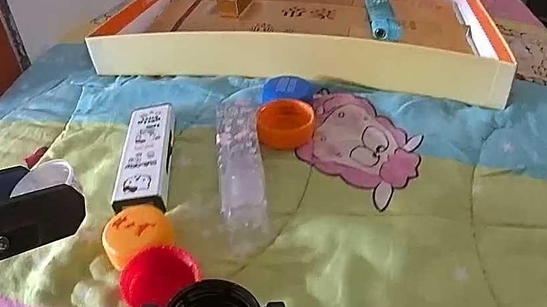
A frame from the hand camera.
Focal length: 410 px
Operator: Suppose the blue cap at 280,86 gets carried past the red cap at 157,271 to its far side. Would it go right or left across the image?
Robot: left
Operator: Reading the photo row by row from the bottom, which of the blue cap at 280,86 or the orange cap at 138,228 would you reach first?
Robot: the orange cap
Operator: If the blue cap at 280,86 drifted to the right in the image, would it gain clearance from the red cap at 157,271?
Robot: yes
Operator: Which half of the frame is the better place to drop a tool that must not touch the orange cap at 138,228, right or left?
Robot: right
